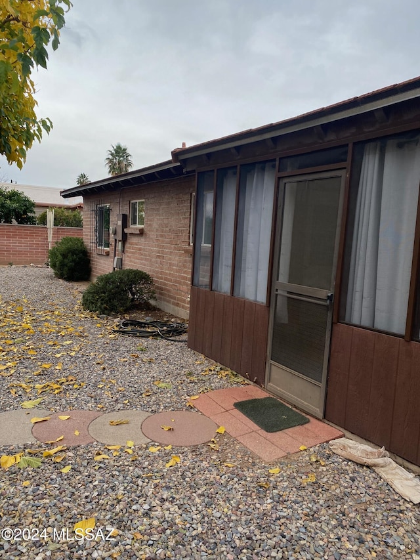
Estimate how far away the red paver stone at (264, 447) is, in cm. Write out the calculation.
Edge pixels: (236, 438), (286, 453)
Actual size ≈ 41.0 cm
Size in the image = √((286 − 236)² + (453 − 438)²) = 52 px
Focal length ≈ 380 px
Depth = focal length × actual size / size in the image = 380 × 41.0 / 52 = 299.6 cm
